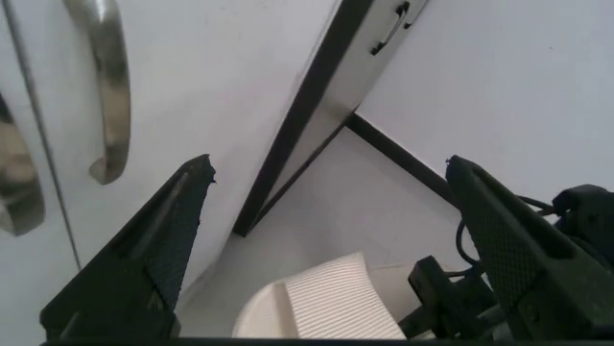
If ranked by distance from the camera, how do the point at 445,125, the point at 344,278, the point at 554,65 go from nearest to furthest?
the point at 344,278 < the point at 554,65 < the point at 445,125

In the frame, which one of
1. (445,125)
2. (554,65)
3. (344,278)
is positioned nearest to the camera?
(344,278)

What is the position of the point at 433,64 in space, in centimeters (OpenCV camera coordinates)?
(43.6, -38.0, 105.8)

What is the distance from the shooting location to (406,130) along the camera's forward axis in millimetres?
1234

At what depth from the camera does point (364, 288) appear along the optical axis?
265 millimetres

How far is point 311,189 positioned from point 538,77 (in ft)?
2.63

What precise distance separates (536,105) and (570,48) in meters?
0.19

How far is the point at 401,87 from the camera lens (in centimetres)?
114.4

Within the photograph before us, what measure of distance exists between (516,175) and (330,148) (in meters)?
0.69

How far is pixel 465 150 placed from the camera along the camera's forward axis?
3.877 ft

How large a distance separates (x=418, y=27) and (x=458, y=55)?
158mm

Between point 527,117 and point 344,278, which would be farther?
point 527,117

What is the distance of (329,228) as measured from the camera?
1.00m

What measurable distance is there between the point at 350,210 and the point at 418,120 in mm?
444

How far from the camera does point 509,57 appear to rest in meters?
0.95

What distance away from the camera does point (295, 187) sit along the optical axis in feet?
3.44

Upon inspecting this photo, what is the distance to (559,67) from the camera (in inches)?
36.21

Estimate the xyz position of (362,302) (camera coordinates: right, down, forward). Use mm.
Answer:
(46, 104, 255)

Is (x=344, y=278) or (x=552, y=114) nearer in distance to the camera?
(x=344, y=278)

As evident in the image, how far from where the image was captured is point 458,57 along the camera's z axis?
1.01 meters

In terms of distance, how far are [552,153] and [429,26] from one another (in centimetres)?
60.1

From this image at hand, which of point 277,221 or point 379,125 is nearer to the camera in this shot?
point 277,221

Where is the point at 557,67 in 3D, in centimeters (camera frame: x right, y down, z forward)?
(75.8, -32.5, 92.3)
